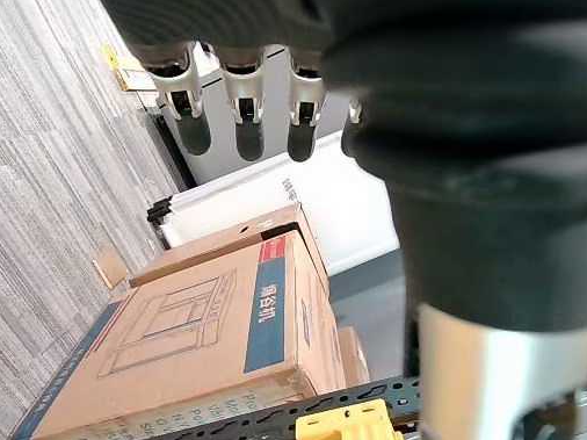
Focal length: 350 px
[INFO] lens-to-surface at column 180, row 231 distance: 53 inches
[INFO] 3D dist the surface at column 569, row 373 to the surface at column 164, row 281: 40 inches
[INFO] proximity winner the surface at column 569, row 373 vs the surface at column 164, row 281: the surface at column 569, row 373
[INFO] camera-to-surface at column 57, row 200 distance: 38 inches
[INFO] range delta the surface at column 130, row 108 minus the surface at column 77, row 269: 22 inches
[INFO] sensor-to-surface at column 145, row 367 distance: 27 inches
